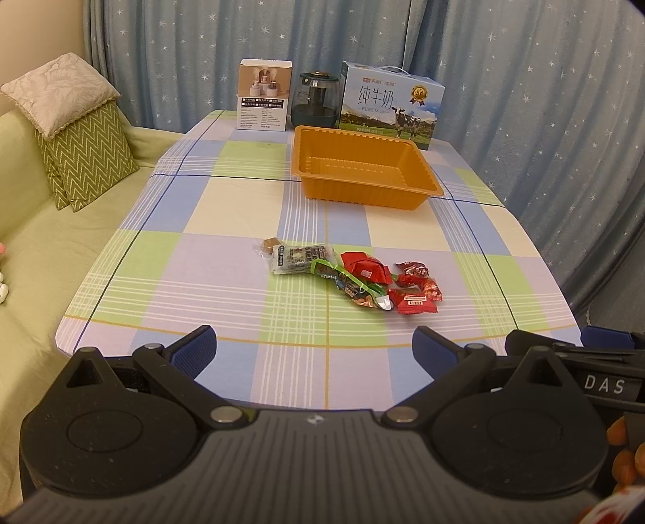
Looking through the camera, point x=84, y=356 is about 7.1 cm away.
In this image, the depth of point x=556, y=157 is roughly 86.4 cm.
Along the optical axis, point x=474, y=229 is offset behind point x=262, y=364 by 24.0 cm.
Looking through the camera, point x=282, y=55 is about 91.1 cm away.
